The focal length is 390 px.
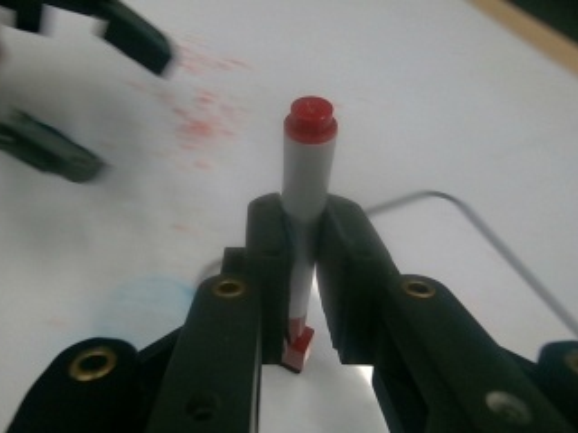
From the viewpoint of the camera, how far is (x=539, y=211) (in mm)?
245

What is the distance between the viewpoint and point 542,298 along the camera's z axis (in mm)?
203

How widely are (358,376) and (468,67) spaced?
28.5 cm

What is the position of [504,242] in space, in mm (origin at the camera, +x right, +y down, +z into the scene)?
(121, 15, 226)

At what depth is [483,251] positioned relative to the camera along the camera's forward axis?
8.49 inches

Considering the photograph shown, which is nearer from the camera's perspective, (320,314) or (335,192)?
(320,314)

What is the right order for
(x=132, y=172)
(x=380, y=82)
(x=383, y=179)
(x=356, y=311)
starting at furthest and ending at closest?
(x=380, y=82)
(x=383, y=179)
(x=132, y=172)
(x=356, y=311)

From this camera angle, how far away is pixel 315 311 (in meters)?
0.182

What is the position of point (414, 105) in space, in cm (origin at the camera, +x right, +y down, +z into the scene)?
(9.2, -8.2, 29.3)

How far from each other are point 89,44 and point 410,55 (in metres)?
0.259

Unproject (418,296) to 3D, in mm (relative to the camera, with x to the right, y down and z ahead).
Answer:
(23, 14, 71)

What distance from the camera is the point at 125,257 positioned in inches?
7.31

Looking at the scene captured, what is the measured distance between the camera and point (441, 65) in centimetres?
33.4

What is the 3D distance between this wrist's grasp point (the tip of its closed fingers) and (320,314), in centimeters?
7.9

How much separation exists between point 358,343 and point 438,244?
149mm

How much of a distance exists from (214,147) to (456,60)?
23.4 cm

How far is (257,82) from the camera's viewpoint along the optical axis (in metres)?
0.284

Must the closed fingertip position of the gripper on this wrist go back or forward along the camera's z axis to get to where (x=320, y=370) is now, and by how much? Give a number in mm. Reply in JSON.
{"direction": "forward", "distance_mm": 51}

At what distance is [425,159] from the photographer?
0.850 ft

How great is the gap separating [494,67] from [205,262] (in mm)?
305

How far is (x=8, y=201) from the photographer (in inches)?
7.69

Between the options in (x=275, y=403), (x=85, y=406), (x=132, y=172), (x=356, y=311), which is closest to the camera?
(x=85, y=406)

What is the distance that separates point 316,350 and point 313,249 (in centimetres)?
8.6

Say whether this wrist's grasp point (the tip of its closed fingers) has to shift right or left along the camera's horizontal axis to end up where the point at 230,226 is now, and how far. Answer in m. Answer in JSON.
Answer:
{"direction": "left", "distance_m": 0.034}

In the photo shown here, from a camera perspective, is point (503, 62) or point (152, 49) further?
point (503, 62)

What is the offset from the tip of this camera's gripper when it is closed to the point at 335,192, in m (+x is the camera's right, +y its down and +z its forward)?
(0.024, -0.021, 0.117)

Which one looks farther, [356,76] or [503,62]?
[503,62]
